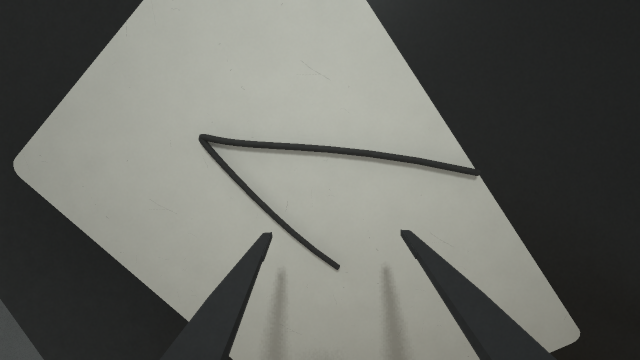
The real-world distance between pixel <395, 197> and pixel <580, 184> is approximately 0.153 metres.
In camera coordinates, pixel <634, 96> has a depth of 0.176 metres.
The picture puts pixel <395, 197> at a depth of 0.208 metres.
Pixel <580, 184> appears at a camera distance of 0.198 metres.
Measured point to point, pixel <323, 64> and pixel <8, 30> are 0.247 metres apart.
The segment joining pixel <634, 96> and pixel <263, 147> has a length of 0.286 metres.
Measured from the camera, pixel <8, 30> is 0.183 metres away.
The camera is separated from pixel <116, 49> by 0.183 metres.
